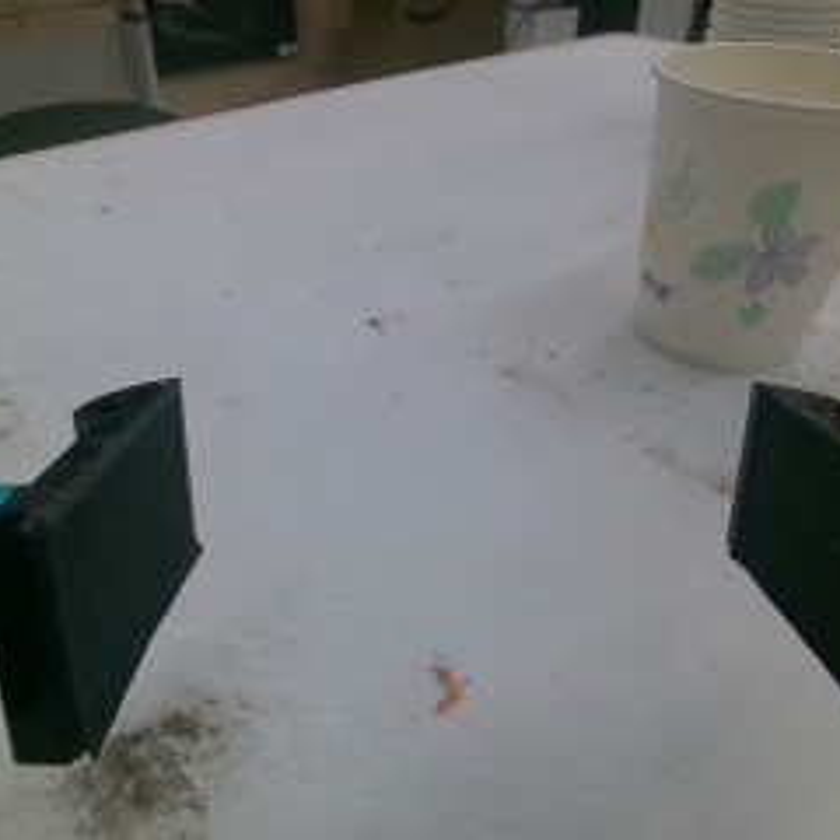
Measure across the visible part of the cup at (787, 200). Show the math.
Physical span ~ 10.1 cm
Opposite edges: (773, 369), (800, 48)
Span in the image = sqrt((800 - 773)**2 + (369 - 48)**2) = 322 px
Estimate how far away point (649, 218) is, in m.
0.228
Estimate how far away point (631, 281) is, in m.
0.285
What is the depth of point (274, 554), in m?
0.171
